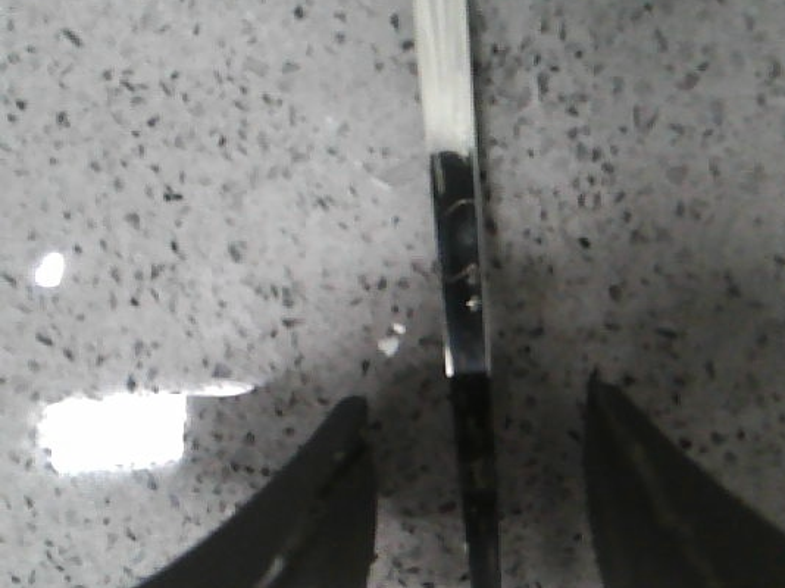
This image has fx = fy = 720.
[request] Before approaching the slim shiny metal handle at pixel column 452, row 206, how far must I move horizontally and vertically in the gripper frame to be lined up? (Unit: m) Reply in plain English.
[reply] To center the slim shiny metal handle at pixel column 452, row 206 on the tool axis, the gripper moves 0.005 m to the left and 0.035 m up.
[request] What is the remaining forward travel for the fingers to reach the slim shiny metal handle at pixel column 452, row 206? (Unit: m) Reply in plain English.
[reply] Along where the gripper points, the separation between its tips and the slim shiny metal handle at pixel column 452, row 206 is 0.017 m.
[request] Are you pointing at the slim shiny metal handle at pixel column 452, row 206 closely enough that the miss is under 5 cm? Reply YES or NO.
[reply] YES.
